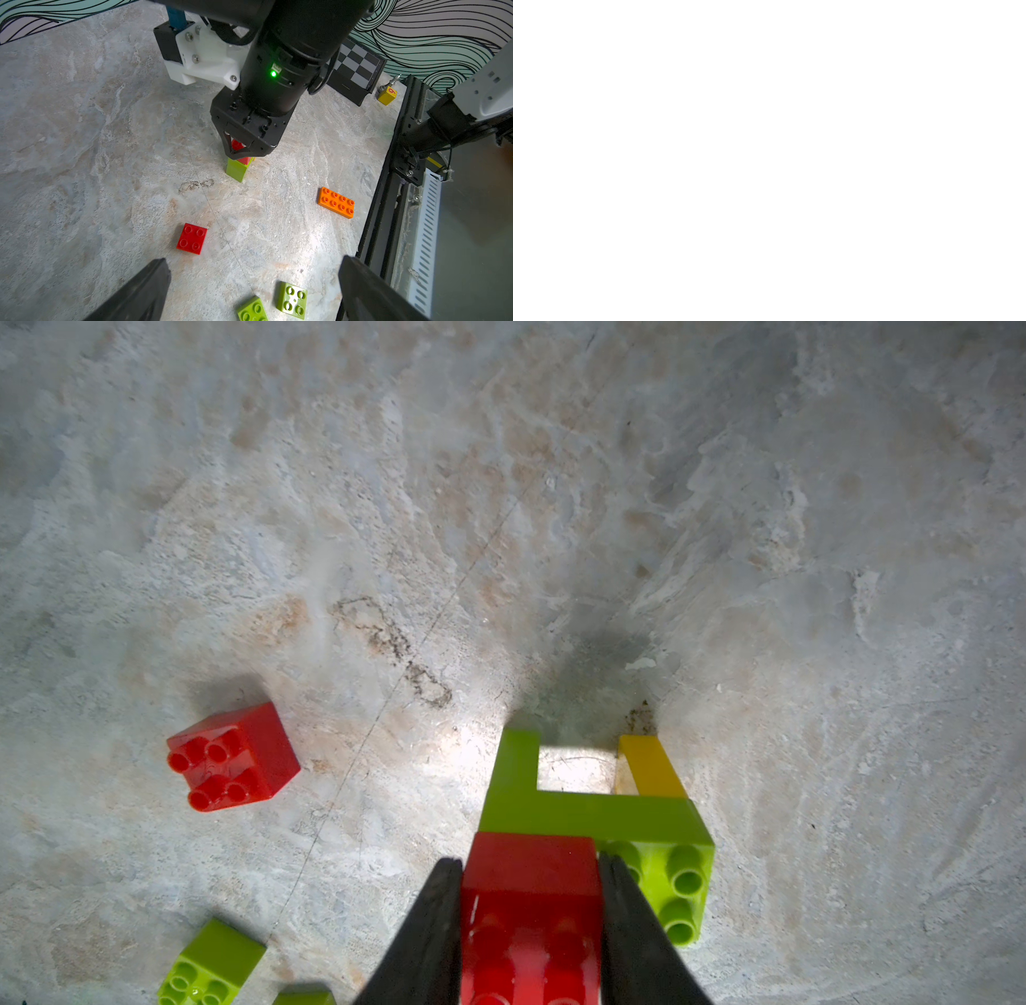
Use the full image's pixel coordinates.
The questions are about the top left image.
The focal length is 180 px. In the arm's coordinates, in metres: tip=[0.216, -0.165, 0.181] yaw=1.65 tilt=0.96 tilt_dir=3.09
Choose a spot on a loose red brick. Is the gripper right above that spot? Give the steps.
Loose red brick: at (192, 239)
Spot straight below the gripper: (229, 264)
Offset right in the image ≈ -0.054 m
Offset up in the image ≈ 0.030 m
Image right, in the arm's axes = (cos(yaw), sin(yaw)) = (cos(1.65), sin(1.65)) = (-0.079, 0.997)
Image up, in the arm's axes = (-sin(yaw), cos(yaw)) = (-0.997, -0.079)
Move = offset right × image right + offset up × image up = -0.054 × (-0.079, 0.997) + 0.030 × (-0.997, -0.079) = (-0.026, -0.056) m
Goal = tip + move = (0.216, -0.165) + (-0.026, -0.056) = (0.190, -0.221) m
Length of the move = √((-0.026)² + (-0.056)²) = 0.062 m
Lined up (within 0.02 m)? 0.062 ≥ 0.02, so no
